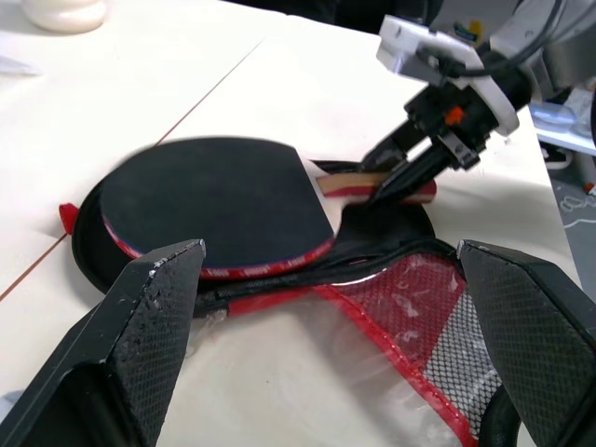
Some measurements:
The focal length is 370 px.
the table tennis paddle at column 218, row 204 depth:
25 centimetres
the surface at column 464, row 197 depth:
34 centimetres
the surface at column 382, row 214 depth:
30 centimetres
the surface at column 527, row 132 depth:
45 centimetres
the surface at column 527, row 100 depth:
25 centimetres
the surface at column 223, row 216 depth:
25 centimetres
